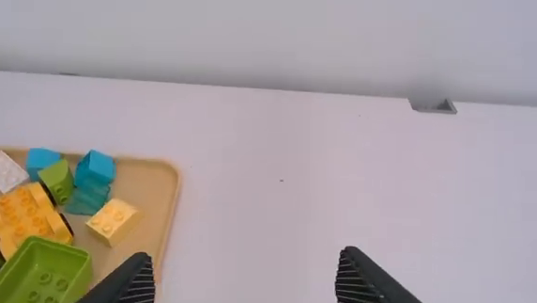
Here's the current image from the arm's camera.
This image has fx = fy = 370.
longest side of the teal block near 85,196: 41 mm
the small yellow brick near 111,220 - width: 43 mm
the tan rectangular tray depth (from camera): 415 mm
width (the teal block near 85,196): 28 mm
